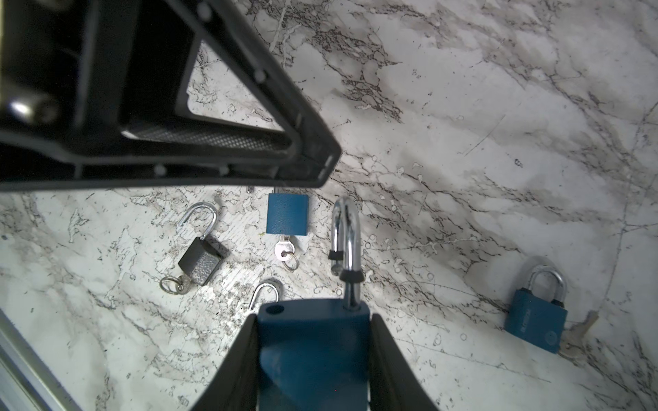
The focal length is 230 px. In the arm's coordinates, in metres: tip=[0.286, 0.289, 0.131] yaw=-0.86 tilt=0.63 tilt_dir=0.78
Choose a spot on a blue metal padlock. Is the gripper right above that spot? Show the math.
Blue metal padlock: pixel (314, 356)
Spot straight below the gripper: (316, 328)
Gap right in the picture ≈ 0.000 m
Gap up in the picture ≈ -0.005 m
Picture right, in the arm's axes = (cos(yaw), sin(yaw)) = (cos(-0.86), sin(-0.86)) = (0.652, -0.758)
Picture up, in the arm's axes = (-sin(yaw), cos(yaw)) = (0.758, 0.652)
Move = gap right * picture right + gap up * picture up = 0.000 * (0.652, -0.758) + (-0.005) * (0.758, 0.652) = (-0.004, -0.003) m
Goal = tip + move = (0.286, 0.289) + (-0.004, -0.003) = (0.282, 0.286) m
Length of the move = sqrt((-0.004)^2 + (-0.003)^2) = 0.005 m
Lined up (within 0.02 m)? 0.005 < 0.02, so yes
